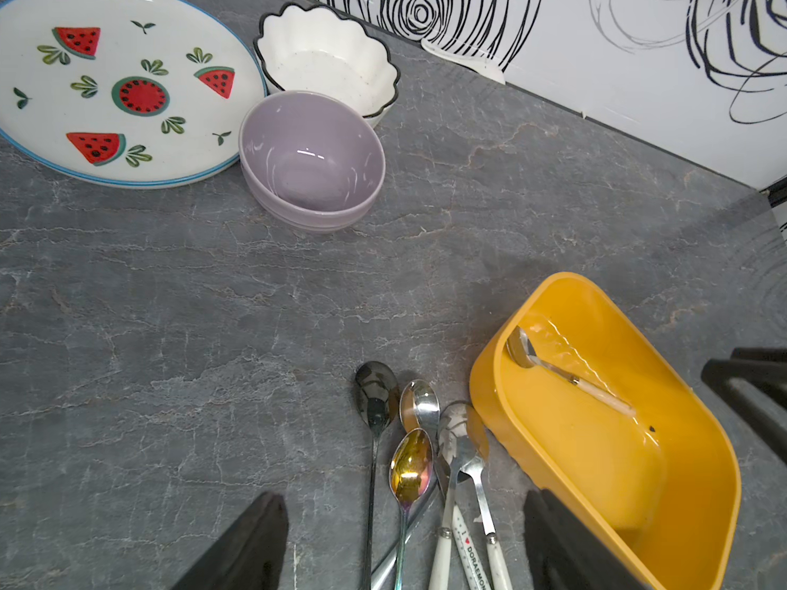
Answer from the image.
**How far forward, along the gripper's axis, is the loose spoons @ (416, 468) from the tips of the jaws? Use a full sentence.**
Moving straight along its axis, the tool tip reaches the level of the loose spoons @ (416, 468) after 0.129 metres.

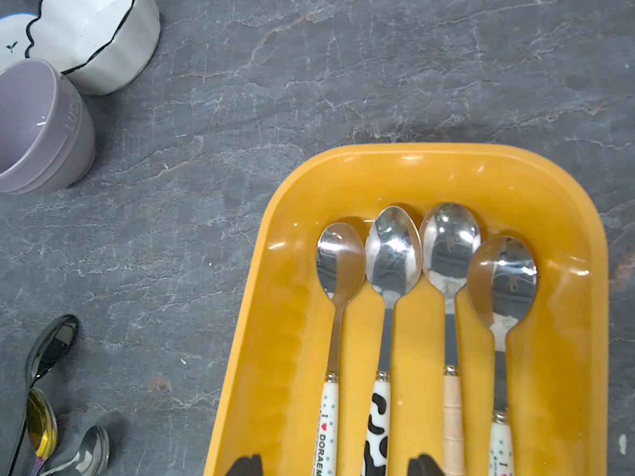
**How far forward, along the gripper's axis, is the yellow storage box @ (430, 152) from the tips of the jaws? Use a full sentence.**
Moving straight along its axis, the tool tip reaches the level of the yellow storage box @ (430, 152) after 0.129 metres.

